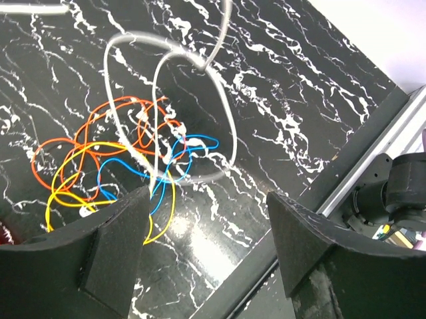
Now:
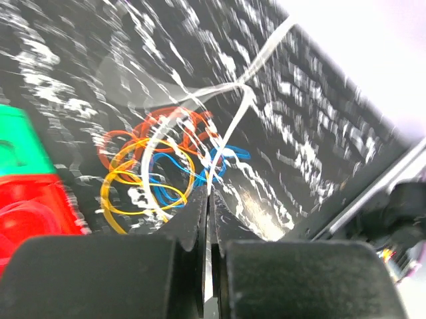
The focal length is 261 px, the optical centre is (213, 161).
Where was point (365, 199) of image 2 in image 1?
[361, 172]
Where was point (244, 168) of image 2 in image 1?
[216, 159]
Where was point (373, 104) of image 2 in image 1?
[363, 54]
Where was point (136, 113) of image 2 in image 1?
[76, 112]
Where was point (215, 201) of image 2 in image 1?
moved
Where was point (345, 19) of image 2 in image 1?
out of view
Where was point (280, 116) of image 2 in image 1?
[254, 88]
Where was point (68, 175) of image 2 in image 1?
[2, 203]
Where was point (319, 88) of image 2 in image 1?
[297, 46]
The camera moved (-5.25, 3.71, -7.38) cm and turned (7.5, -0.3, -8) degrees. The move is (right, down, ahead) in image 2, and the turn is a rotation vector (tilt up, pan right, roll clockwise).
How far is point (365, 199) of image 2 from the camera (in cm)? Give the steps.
Match in image 1: (361, 172)
Lens distortion: small
Corrected for the turn = (361, 172) rotated by (-7.5, 0.3, 8) degrees = (360, 228)
Parallax in y = 228 - 199 = 29 px
Pixels from centre = 228 - 161 = 67 px
Depth = (focal length * move down - pixels from centre * move ahead) / parallax = (261 * 3.71 - 67 * (-7.38)) / 29 = (968.31 - (-494.46)) / 29 = 1462.77 / 29 = 50.4 cm
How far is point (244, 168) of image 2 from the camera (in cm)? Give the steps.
Match in image 1: (216, 159)
Lens distortion: small
Corrected for the turn = (216, 159) rotated by (-7.5, 0.3, 8) degrees = (215, 194)
Parallax in x = 215 - 244 = -29 px
Pixels from centre = 215 - 213 = 2 px
Depth = (focal length * move right - pixels from centre * move ahead) / parallax = (261 * (-5.25) - 2 * (-7.38)) / (-29) = (-1370.25 - (-14.76)) / (-29) = -1355.49 / (-29) = 46.7 cm
